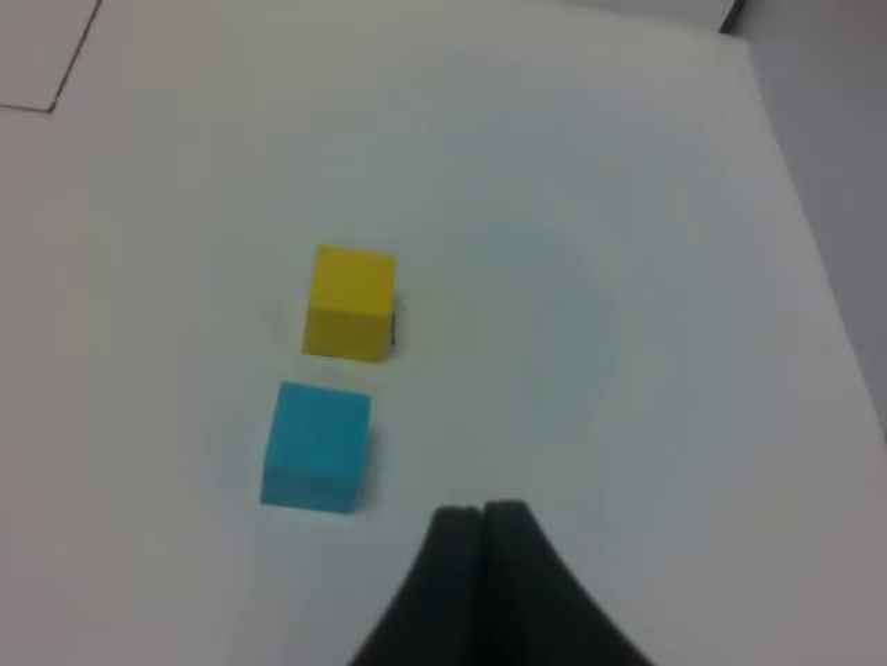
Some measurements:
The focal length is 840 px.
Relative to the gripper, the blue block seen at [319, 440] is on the left.
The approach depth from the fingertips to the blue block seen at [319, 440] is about 8 inches.
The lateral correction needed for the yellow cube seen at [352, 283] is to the left.
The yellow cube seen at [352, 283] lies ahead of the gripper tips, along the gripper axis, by 11 inches.
